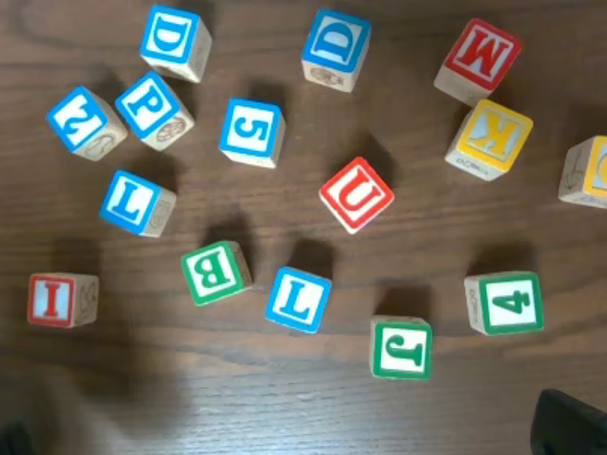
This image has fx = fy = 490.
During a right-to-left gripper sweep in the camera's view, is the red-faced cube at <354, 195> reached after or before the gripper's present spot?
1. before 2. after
1

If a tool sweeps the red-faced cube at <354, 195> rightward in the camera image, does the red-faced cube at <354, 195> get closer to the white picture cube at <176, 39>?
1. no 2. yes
1

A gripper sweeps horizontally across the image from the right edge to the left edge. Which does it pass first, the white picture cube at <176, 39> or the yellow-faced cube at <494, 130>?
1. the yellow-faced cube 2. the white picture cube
1

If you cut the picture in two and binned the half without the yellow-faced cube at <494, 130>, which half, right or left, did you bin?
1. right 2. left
2

